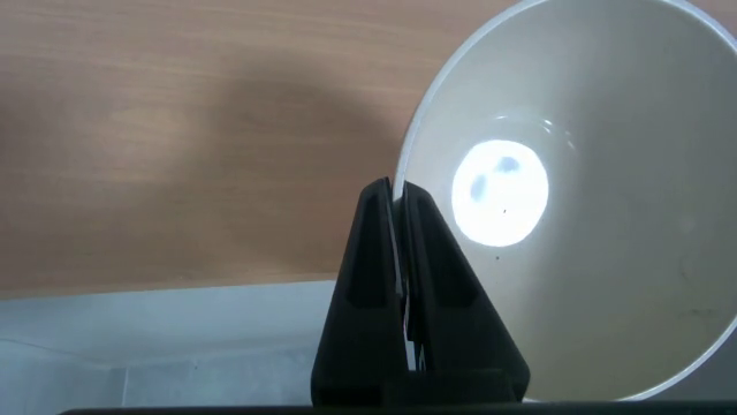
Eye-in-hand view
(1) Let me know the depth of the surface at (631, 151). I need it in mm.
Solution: 165 millimetres
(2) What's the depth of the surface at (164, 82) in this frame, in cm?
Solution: 24.7 centimetres
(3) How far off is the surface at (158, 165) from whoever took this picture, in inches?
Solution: 9.0 inches
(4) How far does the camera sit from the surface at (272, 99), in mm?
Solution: 265 millimetres
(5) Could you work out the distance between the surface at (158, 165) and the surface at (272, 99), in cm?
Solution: 8.7 centimetres
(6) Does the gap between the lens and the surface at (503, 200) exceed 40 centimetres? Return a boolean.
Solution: False
